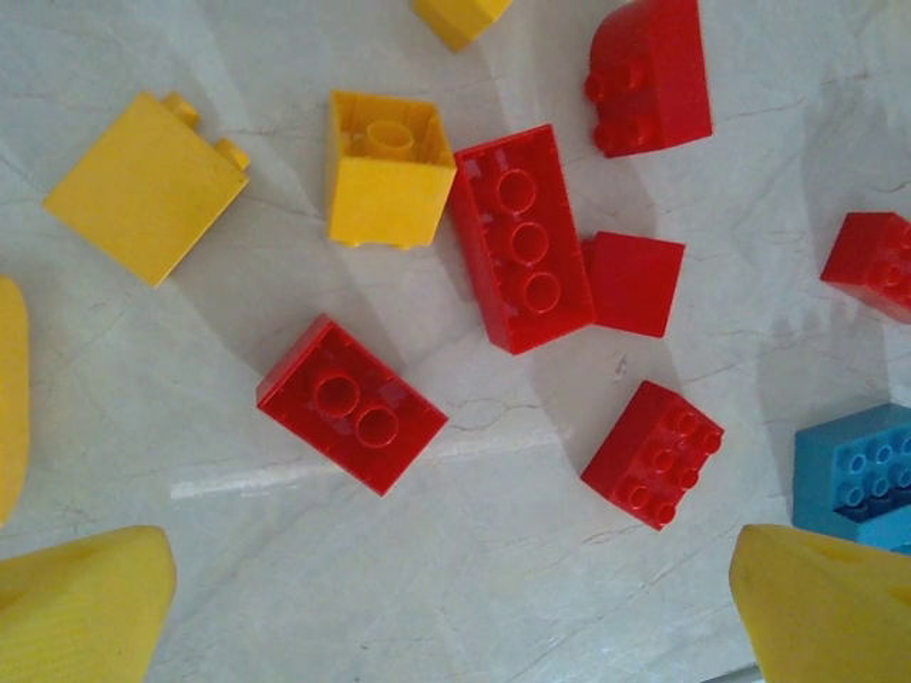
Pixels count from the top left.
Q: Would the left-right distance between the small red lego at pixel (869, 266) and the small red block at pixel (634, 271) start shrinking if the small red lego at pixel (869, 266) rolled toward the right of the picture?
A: no
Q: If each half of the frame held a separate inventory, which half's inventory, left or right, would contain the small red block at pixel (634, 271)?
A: right
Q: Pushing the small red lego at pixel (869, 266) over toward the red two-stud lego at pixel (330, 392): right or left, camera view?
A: left
